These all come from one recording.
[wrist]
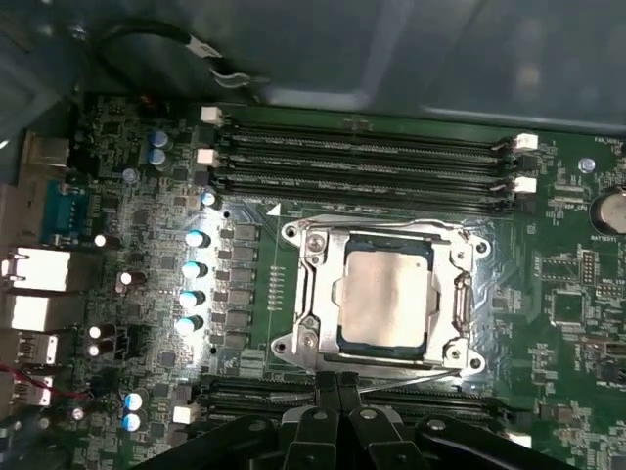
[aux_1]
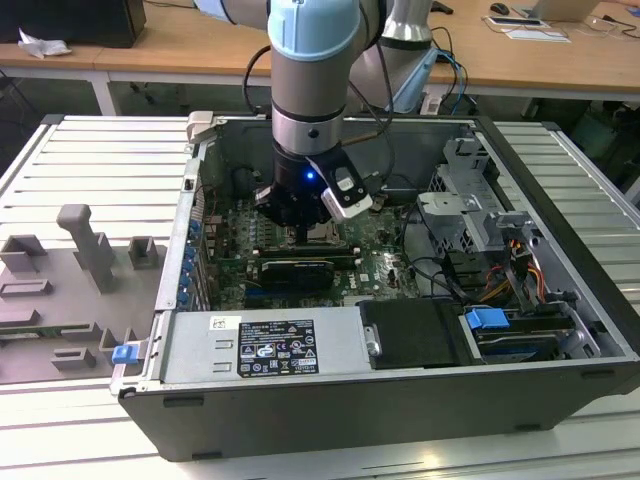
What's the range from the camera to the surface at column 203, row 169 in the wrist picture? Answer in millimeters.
178 mm
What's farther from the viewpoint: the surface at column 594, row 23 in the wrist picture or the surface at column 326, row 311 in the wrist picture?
the surface at column 326, row 311 in the wrist picture
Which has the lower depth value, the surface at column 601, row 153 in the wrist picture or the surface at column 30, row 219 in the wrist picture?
the surface at column 30, row 219 in the wrist picture
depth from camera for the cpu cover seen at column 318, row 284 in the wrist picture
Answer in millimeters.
183 mm
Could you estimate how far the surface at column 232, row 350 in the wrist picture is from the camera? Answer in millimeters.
185 mm
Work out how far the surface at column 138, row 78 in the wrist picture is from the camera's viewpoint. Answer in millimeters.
176 mm
